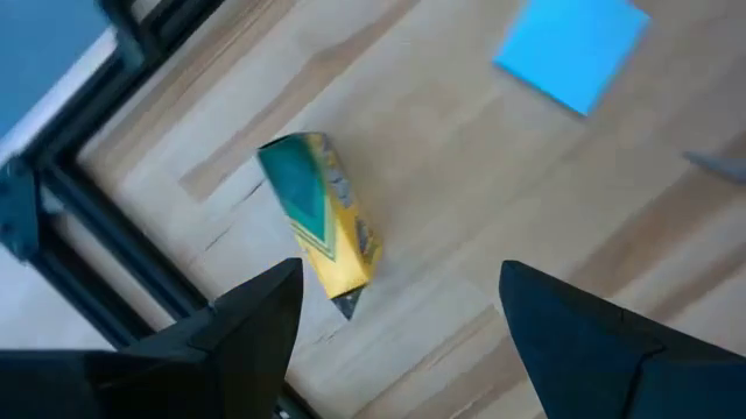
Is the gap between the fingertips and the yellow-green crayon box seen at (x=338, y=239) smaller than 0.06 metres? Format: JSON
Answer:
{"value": false}
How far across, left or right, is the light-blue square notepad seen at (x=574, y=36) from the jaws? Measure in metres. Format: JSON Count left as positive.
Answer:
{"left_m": -0.130}
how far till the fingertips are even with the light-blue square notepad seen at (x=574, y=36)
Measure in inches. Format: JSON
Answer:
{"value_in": 7.7}
